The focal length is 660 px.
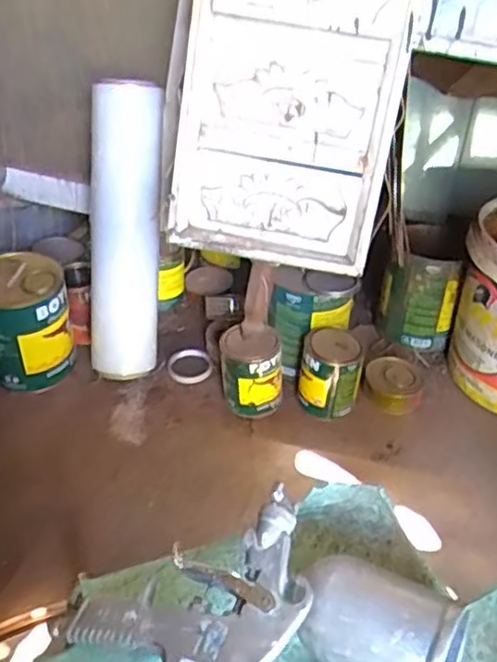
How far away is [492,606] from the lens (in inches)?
19.89

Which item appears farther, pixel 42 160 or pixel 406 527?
pixel 42 160

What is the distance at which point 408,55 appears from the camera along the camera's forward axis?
903 mm

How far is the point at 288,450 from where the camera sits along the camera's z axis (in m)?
1.118

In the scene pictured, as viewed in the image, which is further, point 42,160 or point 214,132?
point 42,160

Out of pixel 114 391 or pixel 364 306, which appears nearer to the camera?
pixel 114 391

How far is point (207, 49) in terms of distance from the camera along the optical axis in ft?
3.084

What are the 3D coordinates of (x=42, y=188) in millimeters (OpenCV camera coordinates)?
(-396, -275, 1261)

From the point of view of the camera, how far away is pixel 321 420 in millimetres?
1169

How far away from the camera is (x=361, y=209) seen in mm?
992

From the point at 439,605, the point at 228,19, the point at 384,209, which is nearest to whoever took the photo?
the point at 439,605

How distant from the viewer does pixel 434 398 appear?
124.8cm

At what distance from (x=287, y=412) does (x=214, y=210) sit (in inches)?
15.17

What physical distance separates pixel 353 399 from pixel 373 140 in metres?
0.454

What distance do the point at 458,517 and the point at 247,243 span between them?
536 mm

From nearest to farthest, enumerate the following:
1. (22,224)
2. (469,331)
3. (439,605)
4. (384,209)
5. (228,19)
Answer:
1. (439,605)
2. (228,19)
3. (384,209)
4. (469,331)
5. (22,224)

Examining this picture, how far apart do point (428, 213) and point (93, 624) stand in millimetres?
1105

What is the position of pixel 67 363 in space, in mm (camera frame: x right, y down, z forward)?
(-341, 61, 1253)

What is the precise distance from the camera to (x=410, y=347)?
1.311m

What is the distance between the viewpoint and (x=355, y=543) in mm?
558

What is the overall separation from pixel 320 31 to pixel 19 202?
2.270 ft

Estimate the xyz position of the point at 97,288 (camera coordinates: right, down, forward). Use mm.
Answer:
(-275, -79, 1208)

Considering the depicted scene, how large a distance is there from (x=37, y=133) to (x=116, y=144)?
0.561 feet
